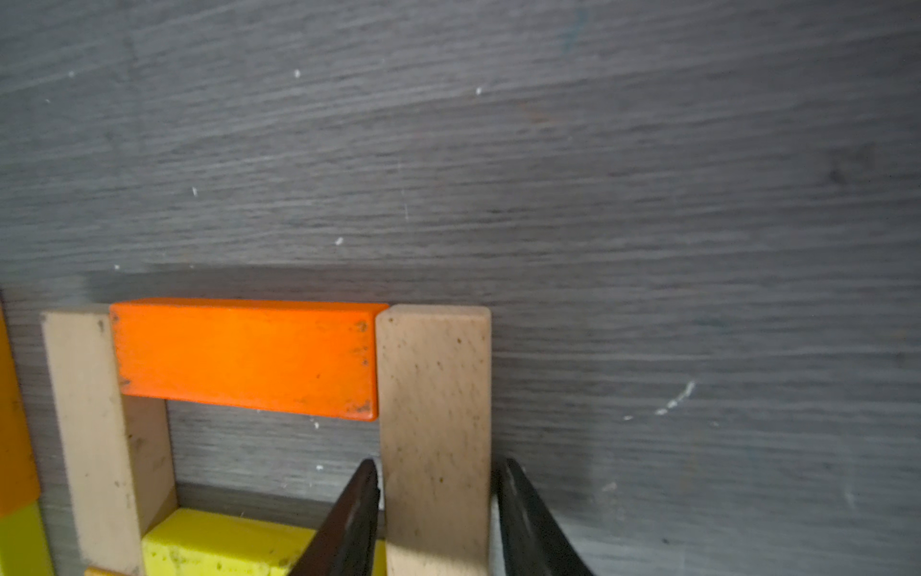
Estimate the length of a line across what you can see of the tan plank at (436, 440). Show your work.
Actual size ~ 2.8 cm
Opposite edges: (381, 440), (490, 440)
Size in the image = 490 - 381 = 109 px
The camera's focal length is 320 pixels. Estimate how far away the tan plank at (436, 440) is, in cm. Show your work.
Depth = focal length * actual size / size in the image = 320 * 2.8 / 109 = 8.2 cm
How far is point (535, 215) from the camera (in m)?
0.085
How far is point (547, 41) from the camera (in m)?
0.080
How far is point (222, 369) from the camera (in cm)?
9.5
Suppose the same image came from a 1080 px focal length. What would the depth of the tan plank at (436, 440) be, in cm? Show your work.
Depth = focal length * actual size / size in the image = 1080 * 2.8 / 109 = 27.7 cm
